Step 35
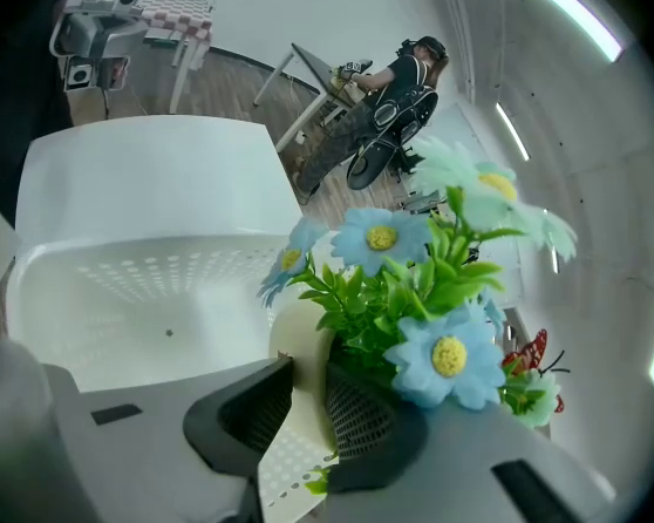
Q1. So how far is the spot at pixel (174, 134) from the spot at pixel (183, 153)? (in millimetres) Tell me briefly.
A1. They're about 61 mm apart.

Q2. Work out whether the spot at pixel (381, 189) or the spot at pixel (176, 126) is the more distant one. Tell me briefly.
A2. My answer is the spot at pixel (381, 189).

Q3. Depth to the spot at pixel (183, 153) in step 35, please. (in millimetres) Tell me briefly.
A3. Around 271 mm.

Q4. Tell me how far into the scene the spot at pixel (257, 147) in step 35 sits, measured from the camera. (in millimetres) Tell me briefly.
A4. Roughly 414 mm.

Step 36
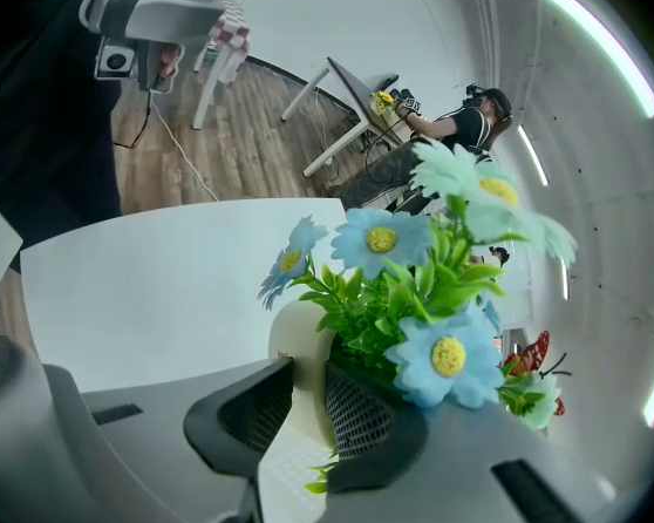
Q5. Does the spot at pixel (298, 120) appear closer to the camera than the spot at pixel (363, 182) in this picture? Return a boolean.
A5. False

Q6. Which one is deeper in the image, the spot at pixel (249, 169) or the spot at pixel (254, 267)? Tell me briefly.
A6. The spot at pixel (249, 169) is further away.

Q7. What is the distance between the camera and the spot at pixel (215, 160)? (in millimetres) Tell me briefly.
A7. Somewhere near 956 mm.

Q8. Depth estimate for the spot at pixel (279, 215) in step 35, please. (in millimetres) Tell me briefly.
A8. It's 418 mm away.

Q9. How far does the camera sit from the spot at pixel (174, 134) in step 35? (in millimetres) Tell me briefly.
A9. Close to 256 mm.

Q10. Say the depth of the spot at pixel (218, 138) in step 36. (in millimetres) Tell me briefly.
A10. 1006 mm or so.

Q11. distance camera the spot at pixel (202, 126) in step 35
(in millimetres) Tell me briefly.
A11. 308 mm.

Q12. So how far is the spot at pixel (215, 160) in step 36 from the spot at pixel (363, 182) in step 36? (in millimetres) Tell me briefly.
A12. Roughly 1039 mm.

